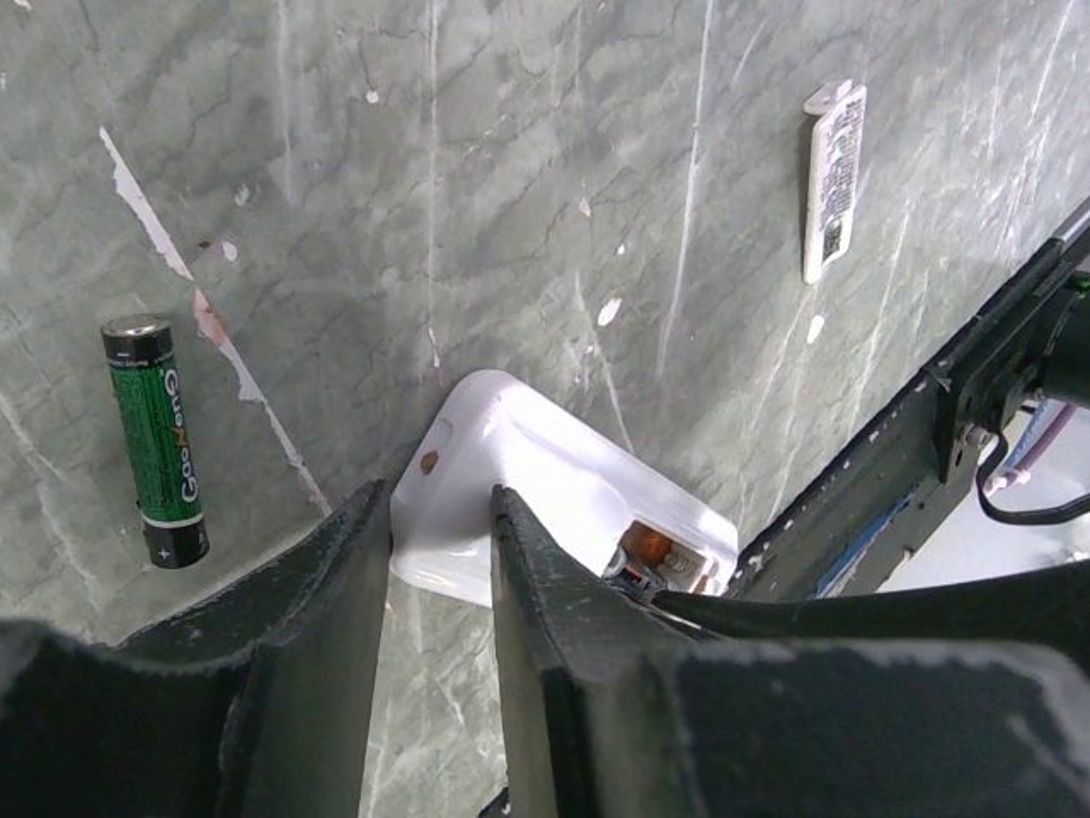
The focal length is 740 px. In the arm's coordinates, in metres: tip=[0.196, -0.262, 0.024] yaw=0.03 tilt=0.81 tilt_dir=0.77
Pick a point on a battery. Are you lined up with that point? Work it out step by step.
Battery: at (138, 345)
Where the gripper would land if lowered vertically: (439, 499)
Offset right in the picture ≈ -0.051 m
Offset up in the picture ≈ 0.041 m
Picture right, in the arm's axes = (cos(yaw), sin(yaw)) = (cos(0.03), sin(0.03)) = (1.000, 0.030)
Picture up, in the arm's axes = (-sin(yaw), cos(yaw)) = (-0.030, 1.000)
Move = offset right · picture right + offset up · picture up = -0.051 · (1.000, 0.030) + 0.041 · (-0.030, 1.000) = (-0.052, 0.039) m
New position = tip + move = (0.196, -0.262) + (-0.052, 0.039) = (0.144, -0.223) m
Length of the move = √((-0.052)² + 0.039²) = 0.065 m
Lined up (within 0.02 m)? 0.065 ≥ 0.02, so no
